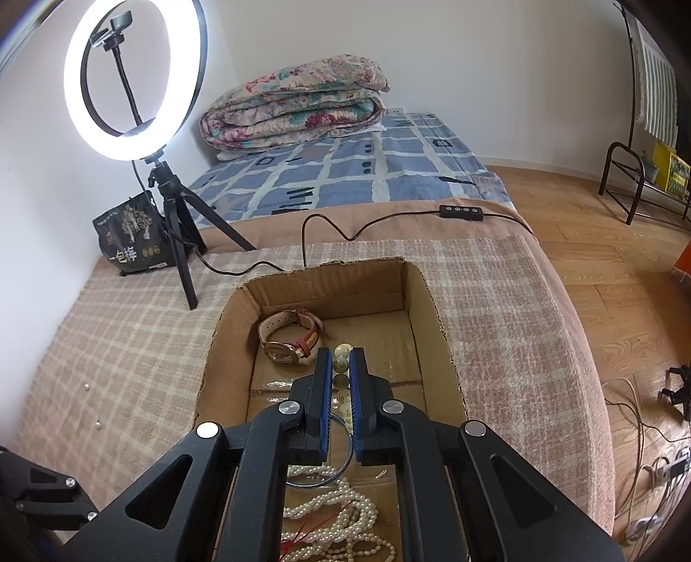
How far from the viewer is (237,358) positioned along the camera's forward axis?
0.718 feet

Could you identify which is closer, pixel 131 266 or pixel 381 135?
pixel 131 266

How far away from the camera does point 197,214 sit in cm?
54.9

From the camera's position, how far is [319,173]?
628 millimetres

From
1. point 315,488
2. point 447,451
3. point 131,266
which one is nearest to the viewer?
point 447,451

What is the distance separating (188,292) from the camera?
0.329m

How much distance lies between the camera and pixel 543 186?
102.5 cm

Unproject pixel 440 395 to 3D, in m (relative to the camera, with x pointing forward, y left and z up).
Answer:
(0.162, -0.069, -0.074)

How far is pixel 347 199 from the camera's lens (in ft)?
1.585

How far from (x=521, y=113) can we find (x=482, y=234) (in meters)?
1.341

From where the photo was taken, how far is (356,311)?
0.260 meters

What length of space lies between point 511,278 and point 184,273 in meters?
0.413

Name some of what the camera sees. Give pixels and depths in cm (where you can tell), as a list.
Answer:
- watch (287, 333): 26.2 cm
- remote (460, 213): 35.6 cm
- cream bead bracelet (342, 365)
- ring light (134, 78)
- black bag (130, 238): 38.4 cm
- tripod (182, 242): 31.0 cm

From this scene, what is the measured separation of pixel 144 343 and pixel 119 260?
25.4cm

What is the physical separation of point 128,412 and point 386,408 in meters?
0.324

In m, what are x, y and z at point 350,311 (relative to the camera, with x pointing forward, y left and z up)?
(0.260, -0.011, -0.024)

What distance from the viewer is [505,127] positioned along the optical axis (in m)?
1.053

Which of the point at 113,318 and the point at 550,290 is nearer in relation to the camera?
the point at 550,290
